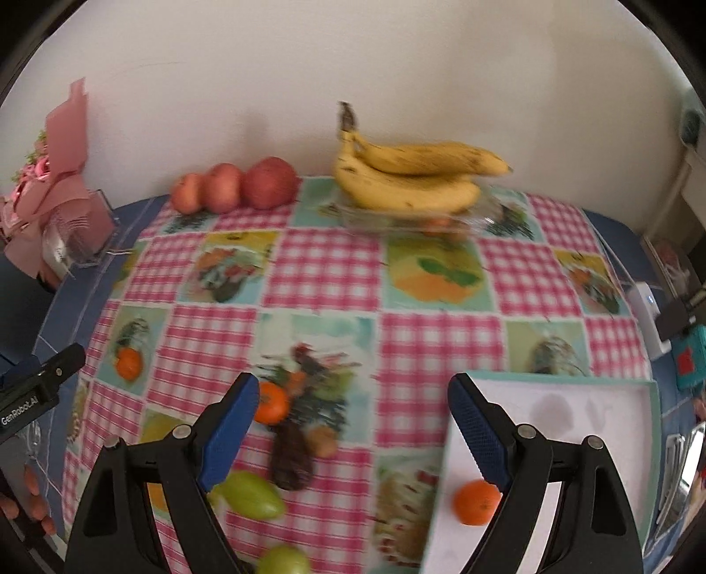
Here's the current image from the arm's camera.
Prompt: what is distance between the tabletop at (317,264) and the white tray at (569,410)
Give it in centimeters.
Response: 31.8 cm

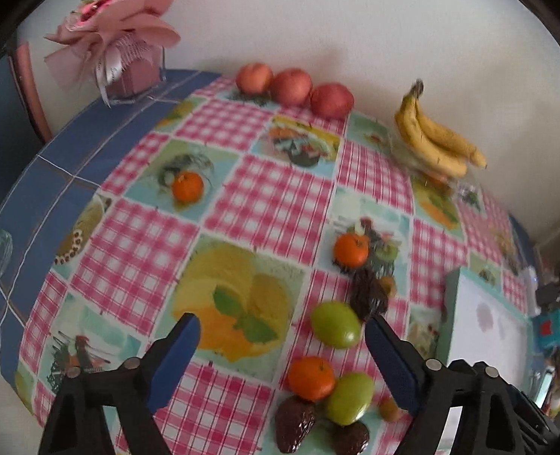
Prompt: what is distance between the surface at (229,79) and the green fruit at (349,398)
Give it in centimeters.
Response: 58.2 cm

